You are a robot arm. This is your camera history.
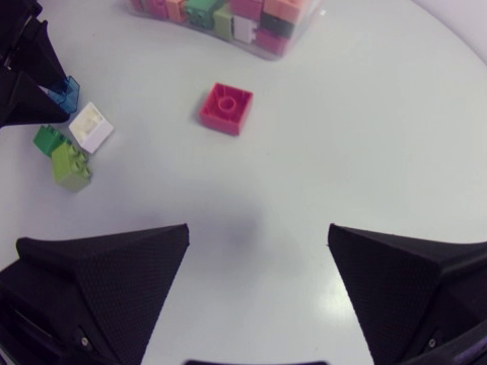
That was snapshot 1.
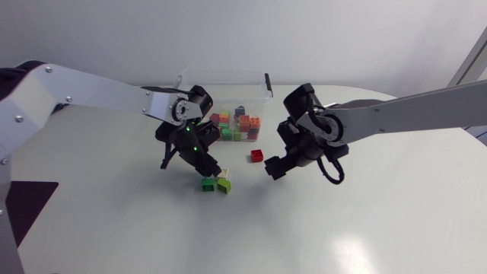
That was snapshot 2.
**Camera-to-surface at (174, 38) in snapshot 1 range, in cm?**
21.2

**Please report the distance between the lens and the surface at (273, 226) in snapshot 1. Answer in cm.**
16.8

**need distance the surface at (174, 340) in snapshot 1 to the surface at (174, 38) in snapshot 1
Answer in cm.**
29.2

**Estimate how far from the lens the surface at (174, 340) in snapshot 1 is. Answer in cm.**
14.5

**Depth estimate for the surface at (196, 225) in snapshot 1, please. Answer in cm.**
16.7

